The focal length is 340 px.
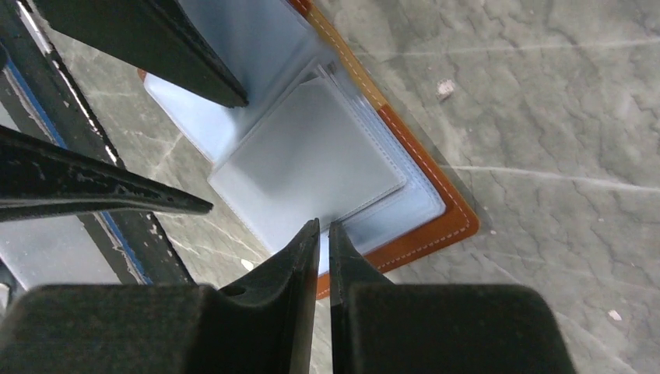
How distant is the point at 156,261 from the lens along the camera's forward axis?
27.8 centimetres

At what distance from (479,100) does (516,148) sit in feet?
0.066

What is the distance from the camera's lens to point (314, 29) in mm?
124

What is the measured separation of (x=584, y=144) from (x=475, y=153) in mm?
31

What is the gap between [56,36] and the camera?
21.5cm

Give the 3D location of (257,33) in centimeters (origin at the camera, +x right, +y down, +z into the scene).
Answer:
(-3.1, -6.0, 13.2)

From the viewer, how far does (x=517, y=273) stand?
128mm

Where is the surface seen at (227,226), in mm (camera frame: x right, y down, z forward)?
(-67, 25, 208)

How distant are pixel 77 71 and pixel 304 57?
0.608 feet

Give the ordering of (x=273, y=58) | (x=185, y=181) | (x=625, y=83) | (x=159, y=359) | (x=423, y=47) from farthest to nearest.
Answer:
(x=185, y=181) > (x=273, y=58) > (x=423, y=47) > (x=625, y=83) > (x=159, y=359)

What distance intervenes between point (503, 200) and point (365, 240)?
5.6 centimetres

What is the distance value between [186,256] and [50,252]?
289 millimetres

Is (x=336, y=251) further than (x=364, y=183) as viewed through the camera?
No

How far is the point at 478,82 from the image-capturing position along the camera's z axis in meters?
0.108

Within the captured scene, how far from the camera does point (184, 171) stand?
207 millimetres

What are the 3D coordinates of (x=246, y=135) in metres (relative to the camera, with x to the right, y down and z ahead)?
(-0.041, -0.023, 0.156)

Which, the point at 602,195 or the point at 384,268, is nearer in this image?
the point at 602,195

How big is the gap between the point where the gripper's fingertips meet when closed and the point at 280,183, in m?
0.029

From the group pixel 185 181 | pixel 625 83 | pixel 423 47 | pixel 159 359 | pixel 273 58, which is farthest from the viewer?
pixel 185 181

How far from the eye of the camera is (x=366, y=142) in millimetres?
129

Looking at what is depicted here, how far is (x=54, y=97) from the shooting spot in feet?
0.810

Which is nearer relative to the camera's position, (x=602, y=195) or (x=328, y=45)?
(x=602, y=195)

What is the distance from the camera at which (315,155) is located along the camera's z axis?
141 millimetres

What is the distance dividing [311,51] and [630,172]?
0.358 ft

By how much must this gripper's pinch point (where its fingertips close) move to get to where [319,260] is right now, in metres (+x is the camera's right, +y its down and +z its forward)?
(-0.002, 0.016, 0.008)

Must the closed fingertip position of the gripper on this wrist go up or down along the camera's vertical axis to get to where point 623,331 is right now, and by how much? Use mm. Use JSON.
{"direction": "down", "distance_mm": 33}

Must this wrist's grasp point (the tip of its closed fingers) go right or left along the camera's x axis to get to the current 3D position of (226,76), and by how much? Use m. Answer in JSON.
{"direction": "left", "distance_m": 0.038}
